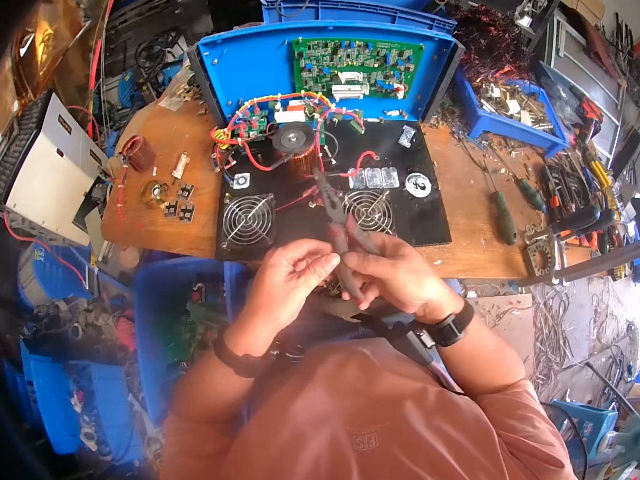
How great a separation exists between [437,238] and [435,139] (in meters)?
0.24

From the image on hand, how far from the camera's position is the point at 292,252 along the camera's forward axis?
26.4 centimetres

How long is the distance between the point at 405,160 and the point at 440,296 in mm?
274

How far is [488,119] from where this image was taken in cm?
42.0

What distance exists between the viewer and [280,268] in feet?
0.82

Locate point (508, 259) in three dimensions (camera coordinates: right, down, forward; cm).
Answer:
(36.4, 4.1, 39.1)

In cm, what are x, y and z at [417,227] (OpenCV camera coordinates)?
(16.0, -2.1, 39.4)

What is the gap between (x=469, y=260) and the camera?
39.8cm

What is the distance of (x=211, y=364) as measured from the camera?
0.26 meters

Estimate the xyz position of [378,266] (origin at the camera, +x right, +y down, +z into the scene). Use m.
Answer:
(0.058, 0.026, 0.250)

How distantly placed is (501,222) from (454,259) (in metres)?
0.14

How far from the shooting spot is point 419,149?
0.43m

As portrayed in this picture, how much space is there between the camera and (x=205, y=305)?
0.92 m

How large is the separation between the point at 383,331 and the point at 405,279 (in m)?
0.32

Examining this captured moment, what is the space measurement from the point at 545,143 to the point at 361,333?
2.193 ft

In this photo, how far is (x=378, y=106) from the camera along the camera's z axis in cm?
43.0

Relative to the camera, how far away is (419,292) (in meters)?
0.24

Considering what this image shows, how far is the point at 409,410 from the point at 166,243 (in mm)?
436
